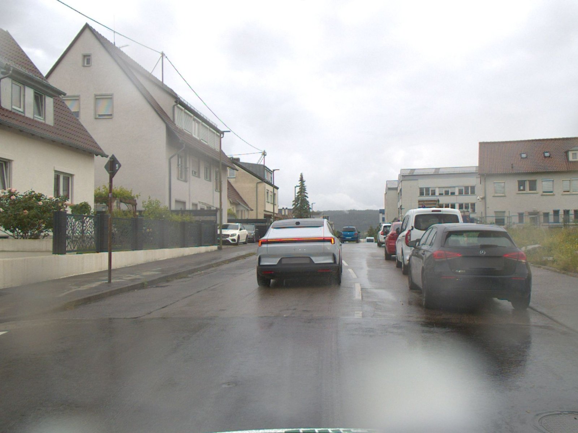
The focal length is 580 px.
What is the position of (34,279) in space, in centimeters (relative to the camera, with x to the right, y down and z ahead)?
(-602, 142, 1392)

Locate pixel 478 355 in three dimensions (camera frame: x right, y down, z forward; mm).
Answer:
(3088, 2158, 9459)

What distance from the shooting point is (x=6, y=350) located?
1270 centimetres

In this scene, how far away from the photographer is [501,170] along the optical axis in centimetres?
6284

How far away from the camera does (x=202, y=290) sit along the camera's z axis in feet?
44.4

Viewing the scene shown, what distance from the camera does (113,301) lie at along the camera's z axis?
473 inches

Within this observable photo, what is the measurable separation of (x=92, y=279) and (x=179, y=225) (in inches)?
439

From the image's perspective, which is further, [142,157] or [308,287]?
[142,157]

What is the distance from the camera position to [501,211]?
2479 inches

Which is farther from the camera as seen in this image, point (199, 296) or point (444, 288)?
point (199, 296)

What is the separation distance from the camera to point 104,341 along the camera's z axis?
7.63 metres

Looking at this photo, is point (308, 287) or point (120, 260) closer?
point (308, 287)

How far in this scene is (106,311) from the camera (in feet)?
35.1

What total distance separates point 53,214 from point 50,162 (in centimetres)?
676

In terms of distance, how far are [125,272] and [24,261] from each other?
425 cm

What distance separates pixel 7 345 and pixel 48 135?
10.7 meters

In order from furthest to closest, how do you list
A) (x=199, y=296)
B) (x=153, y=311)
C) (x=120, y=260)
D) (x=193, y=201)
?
(x=193, y=201) > (x=120, y=260) > (x=199, y=296) > (x=153, y=311)

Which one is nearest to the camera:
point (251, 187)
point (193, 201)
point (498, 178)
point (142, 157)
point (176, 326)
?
point (176, 326)

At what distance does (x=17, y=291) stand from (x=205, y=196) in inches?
1182

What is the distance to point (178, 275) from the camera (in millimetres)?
17681

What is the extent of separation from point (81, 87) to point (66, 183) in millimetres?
12869

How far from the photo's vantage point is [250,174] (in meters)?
69.0

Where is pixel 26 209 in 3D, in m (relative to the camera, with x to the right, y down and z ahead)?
(-7.31, -0.18, 16.41)
